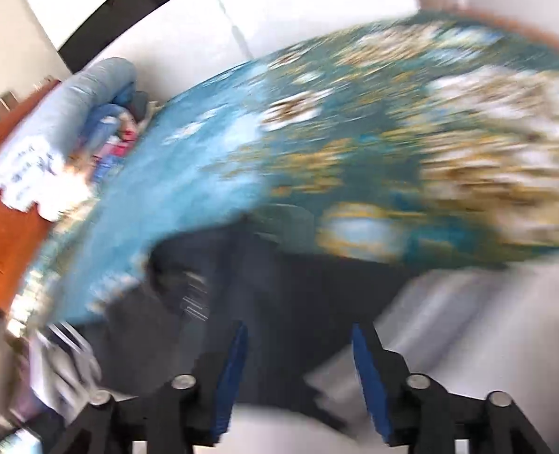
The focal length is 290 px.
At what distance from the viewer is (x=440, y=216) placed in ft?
0.759

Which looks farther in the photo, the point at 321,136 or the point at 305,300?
the point at 321,136

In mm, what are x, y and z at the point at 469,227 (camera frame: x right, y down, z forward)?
(163, -3, 210)

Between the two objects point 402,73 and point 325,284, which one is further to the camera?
point 402,73

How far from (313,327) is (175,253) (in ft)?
0.586

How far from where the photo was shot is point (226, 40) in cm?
129.8

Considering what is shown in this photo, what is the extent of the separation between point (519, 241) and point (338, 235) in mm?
170

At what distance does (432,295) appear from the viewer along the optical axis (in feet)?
0.558

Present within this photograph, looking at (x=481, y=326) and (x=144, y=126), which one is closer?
(x=481, y=326)

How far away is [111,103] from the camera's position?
3.150 ft

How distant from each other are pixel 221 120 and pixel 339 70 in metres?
0.308

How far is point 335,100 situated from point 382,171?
24.5 centimetres

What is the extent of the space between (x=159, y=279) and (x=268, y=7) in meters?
1.511

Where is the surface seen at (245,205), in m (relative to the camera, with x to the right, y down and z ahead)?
(-0.045, -0.029, 0.375)

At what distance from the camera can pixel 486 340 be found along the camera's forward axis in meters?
0.130

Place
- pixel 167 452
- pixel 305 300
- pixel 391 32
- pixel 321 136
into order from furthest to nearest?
pixel 391 32
pixel 321 136
pixel 305 300
pixel 167 452

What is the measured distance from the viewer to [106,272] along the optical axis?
447 millimetres

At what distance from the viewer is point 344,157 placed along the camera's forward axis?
0.352 metres

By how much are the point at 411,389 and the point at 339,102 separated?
0.492 m

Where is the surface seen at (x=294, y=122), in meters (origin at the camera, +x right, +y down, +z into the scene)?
(0.024, -0.185, 0.484)

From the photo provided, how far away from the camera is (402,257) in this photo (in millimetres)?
222

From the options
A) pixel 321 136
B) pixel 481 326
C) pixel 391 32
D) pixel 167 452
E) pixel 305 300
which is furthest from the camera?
pixel 391 32

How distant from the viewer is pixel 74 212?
0.809 meters
